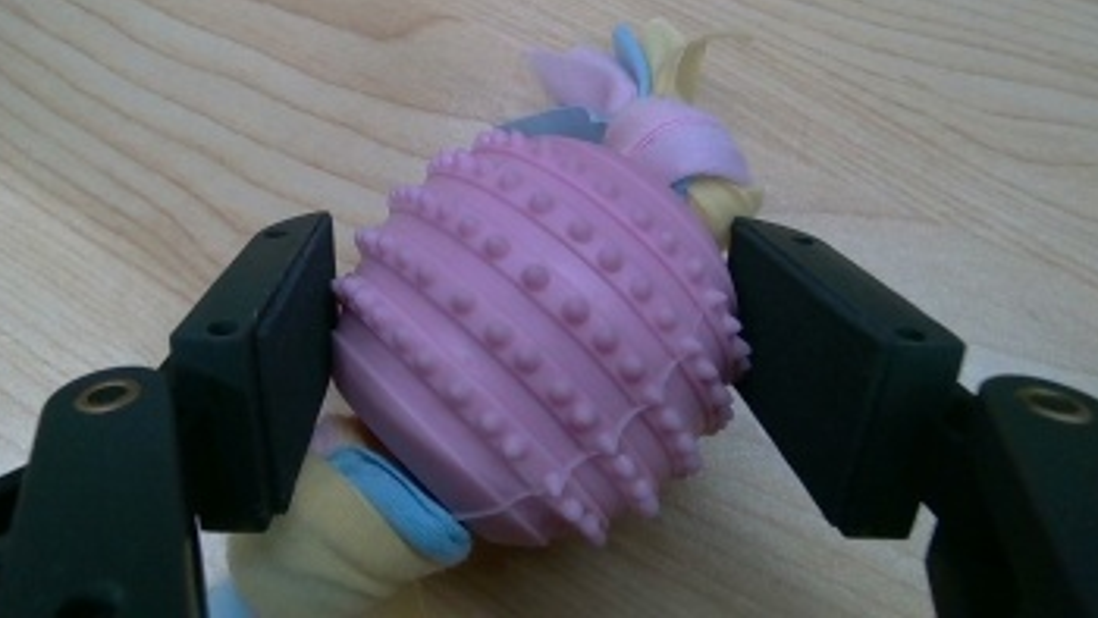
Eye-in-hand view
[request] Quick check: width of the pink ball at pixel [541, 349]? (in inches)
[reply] approx. 1.9 in
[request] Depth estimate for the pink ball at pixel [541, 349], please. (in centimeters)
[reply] approx. 7.3 cm
